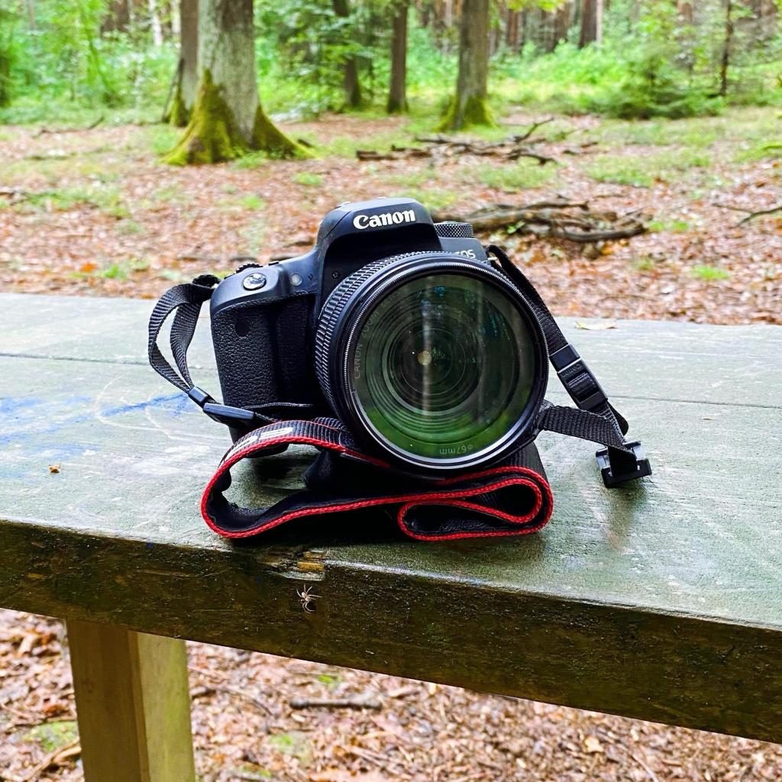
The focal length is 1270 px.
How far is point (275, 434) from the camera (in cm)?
47.2
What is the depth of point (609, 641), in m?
0.431
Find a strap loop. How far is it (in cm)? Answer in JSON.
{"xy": [382, 487], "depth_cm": 47.6}
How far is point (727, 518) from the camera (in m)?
0.484
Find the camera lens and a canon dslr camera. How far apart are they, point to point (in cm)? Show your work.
Camera lens: pixel (434, 361), depth ≈ 48.0 cm
Canon dslr camera: pixel (387, 338), depth ≈ 47.2 cm
Offset in the image plane ≈ 2.0 cm
Depth offset = 48.0 − 47.2 = 0.8 cm
Straight-line distance = √(offset in the image plane² + depth offset²) = √(2.0² + 0.8²) = 2.2 cm
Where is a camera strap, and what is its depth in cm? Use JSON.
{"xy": [550, 417], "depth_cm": 49.7}
